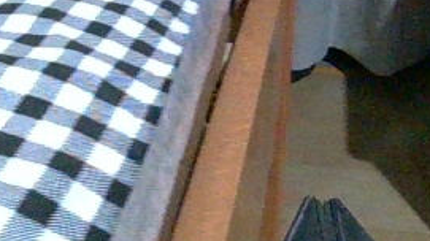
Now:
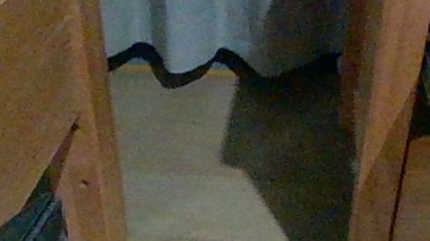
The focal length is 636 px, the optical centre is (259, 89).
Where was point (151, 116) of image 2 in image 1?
hidden
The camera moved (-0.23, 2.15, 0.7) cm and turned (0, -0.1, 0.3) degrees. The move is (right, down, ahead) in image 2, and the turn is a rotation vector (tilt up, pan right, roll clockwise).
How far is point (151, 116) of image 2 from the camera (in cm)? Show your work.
Same point in image 1: hidden, so can't triangulate
Estimated depth ≈ 100.6 cm
